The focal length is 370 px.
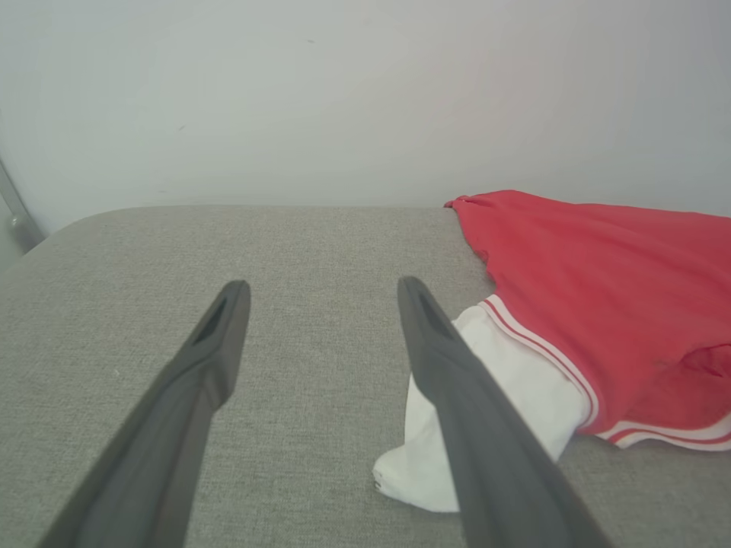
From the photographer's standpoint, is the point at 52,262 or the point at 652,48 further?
the point at 652,48

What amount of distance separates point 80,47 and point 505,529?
706 millimetres

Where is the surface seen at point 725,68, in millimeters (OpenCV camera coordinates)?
(507, -289, 519)

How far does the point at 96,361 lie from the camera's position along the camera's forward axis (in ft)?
0.810

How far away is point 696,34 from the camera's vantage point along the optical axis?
0.492m

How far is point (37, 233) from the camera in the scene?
0.671 metres

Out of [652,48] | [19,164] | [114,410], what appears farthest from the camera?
[19,164]

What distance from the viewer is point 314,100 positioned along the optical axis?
1.760 ft

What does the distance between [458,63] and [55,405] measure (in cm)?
57.1

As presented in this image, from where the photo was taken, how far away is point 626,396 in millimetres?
209

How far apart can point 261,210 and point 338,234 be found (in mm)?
113

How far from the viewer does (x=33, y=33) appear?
0.471 metres

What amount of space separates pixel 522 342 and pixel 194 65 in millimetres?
549

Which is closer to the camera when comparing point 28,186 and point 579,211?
point 579,211

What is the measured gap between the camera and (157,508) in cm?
5.5

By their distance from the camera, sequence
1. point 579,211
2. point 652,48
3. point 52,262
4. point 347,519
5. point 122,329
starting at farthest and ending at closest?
1. point 652,48
2. point 579,211
3. point 52,262
4. point 122,329
5. point 347,519

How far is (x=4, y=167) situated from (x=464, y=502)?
2.847 ft

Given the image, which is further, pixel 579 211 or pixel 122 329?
pixel 579 211

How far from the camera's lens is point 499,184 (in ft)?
2.026

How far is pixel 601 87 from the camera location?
0.532m

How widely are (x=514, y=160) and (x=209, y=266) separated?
489mm

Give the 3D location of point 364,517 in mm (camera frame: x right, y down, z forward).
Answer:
(-1, 119, 184)

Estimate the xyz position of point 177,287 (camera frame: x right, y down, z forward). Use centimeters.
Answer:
(-16.1, 1.2, 30.9)
